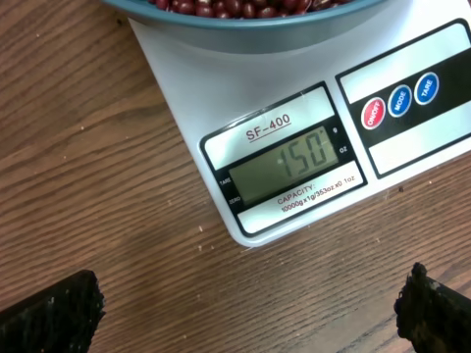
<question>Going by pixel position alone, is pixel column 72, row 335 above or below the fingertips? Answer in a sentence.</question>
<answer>Pixel column 72, row 335 appears below the fingertips in the shot.</answer>
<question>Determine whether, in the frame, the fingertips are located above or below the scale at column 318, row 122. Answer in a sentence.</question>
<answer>In the frame, the fingertips are below the scale at column 318, row 122.</answer>
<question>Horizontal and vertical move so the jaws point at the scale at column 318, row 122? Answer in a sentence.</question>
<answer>Relative to where the gripper currently aims, the scale lies 1.2 in to the right and 1.1 in up.</answer>
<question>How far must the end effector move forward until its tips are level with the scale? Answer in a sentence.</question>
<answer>The forward distance from the fingertips along the gripper's axis to the scale is 3.2 in.</answer>
